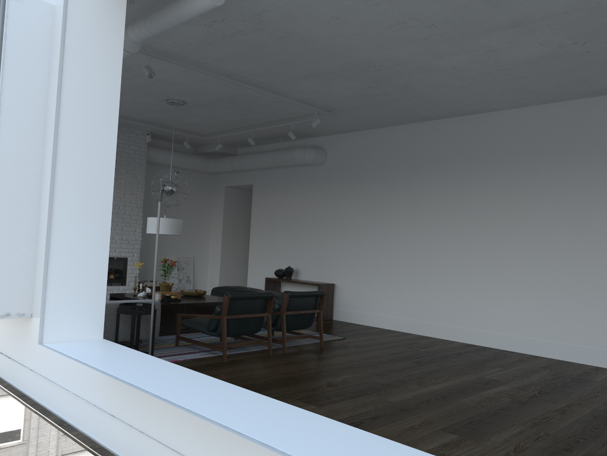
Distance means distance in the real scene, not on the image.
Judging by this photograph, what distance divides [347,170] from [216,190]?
12.2 ft

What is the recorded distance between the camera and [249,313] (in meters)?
5.67

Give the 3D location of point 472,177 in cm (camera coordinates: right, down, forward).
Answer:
(238, -71, 746)

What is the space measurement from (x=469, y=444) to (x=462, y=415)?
0.63m

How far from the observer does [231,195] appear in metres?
11.6

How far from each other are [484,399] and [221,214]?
26.1 ft

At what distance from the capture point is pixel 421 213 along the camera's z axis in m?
7.99

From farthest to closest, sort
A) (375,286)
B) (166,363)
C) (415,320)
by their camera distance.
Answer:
(375,286), (415,320), (166,363)

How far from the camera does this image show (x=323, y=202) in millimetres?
9412

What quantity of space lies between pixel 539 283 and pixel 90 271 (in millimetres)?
5623

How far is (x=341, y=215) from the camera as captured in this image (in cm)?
909

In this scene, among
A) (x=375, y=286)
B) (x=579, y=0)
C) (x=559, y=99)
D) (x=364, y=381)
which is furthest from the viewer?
(x=375, y=286)

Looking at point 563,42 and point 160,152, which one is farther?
point 160,152

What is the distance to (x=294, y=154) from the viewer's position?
9.38 m

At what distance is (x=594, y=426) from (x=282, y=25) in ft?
13.7

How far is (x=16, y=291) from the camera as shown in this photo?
385 centimetres

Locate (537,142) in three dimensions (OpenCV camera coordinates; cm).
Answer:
(304, -111, 687)

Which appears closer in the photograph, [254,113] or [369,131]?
[254,113]

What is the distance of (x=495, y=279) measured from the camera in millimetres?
7132

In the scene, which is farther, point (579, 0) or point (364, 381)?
point (364, 381)

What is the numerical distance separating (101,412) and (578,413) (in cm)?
359

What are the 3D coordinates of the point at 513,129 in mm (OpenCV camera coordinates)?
(2820, -1320, 7097)

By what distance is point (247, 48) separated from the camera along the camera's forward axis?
5.48 m
